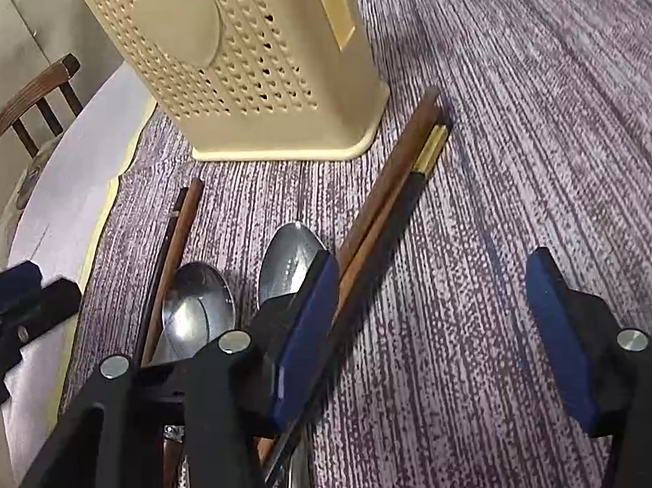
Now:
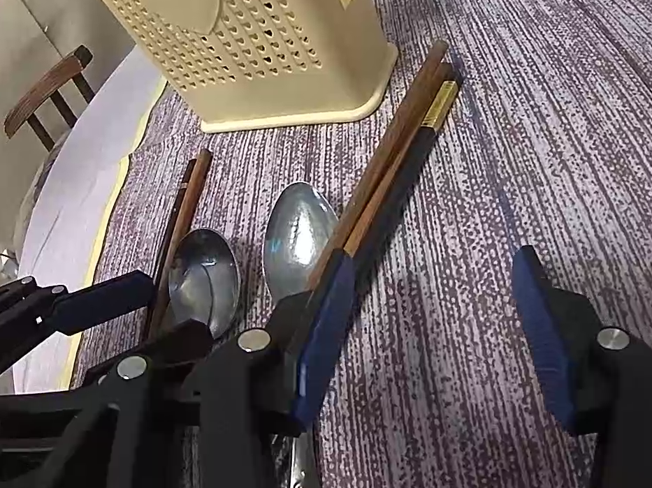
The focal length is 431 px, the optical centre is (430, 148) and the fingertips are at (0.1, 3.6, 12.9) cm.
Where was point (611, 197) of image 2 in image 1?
[592, 247]
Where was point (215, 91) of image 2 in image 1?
[209, 122]
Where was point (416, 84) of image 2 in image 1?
[408, 127]
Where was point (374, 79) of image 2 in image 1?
[366, 120]
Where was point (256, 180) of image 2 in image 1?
[248, 214]
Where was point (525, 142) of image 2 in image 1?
[512, 189]
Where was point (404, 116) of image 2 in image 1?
[397, 159]
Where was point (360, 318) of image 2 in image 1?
[352, 355]
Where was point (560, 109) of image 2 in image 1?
[546, 159]
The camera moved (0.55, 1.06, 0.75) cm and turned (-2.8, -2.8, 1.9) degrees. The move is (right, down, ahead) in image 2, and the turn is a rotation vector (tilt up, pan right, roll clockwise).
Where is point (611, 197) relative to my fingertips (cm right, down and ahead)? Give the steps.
In image 1: (592, 247)
Lens distortion: too large to triangulate
Depth by eye ≈ 14.9 cm
Right of the camera ≈ 6.7 cm
Down from the camera ≈ 1.9 cm
Offset = (right, down, depth) − fingertips = (6.7, 1.9, 14.9) − (0.1, 3.6, 12.9) = (6.6, -1.7, 2.0) cm
Is that point where the fingertips would close? no
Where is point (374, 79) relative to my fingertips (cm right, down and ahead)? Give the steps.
In image 1: (366, 120)
Lens distortion: small
Without the rotation = (366, 120) rotated by (2.8, 2.8, -1.9) degrees = (386, 101)
Shift in y = 101 − 79 = 22 px
Pixels from centre = 101 − 148 = -47 px
Depth = (focal length × move down − pixels from centre × move ahead) ÷ shift = (431 × 1.06 − (-47) × 0.75) ÷ 22 = (456.86 − (-35.25)) ÷ 22 = 492.11 ÷ 22 = 22.4 cm
Right of the camera = (x − centre x) × depth ÷ focal length = (374 − 430) × 22.4 ÷ 431 = -2.9 cm
Down from the camera = (y − centre y) × depth ÷ focal length = (79 − 148) × 22.4 ÷ 431 = -3.6 cm
Offset = (right, down, depth) − fingertips = (-2.9, -3.6, 22.4) − (0.1, 3.6, 12.9) = (-3.0, -7.2, 9.5) cm
Is that point where the fingertips would close? no
